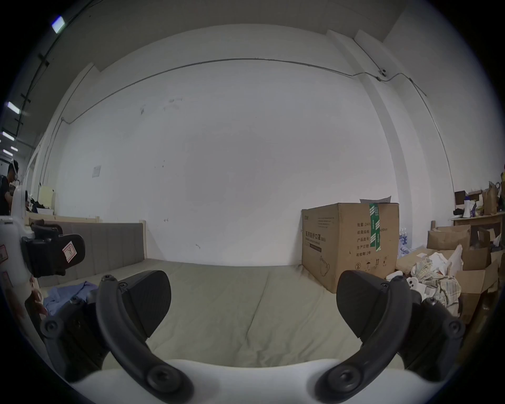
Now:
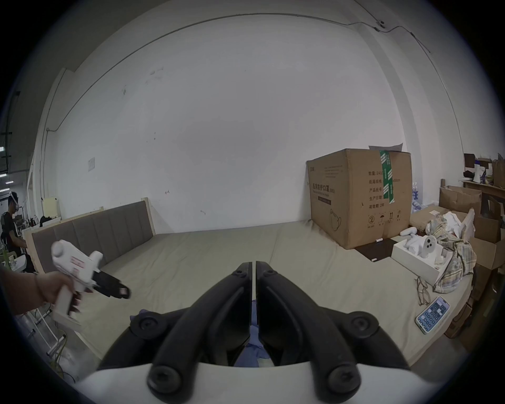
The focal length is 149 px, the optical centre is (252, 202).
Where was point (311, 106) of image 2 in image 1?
[311, 158]
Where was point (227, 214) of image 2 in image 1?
[221, 252]
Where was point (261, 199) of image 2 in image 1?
[255, 242]
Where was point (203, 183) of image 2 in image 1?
[202, 218]
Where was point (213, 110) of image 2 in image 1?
[222, 151]
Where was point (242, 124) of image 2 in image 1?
[246, 169]
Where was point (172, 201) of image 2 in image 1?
[169, 230]
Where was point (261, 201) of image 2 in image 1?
[255, 243]
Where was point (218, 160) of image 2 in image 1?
[220, 199]
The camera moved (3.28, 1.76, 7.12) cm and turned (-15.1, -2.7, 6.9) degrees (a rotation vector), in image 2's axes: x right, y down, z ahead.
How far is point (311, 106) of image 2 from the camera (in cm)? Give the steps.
In image 1: (311, 158)
Lens distortion: too large to triangulate
Depth ≈ 109.3 cm
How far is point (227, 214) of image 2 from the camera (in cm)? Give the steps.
In image 1: (221, 252)
Lens distortion: small
With the camera's turn undone = (221, 252) rotated by (15.1, 2.7, -6.9) degrees = (233, 214)
Disparity in x = 233 − 227 = 6 px, too small to triangulate
Depth ≈ 125.8 cm
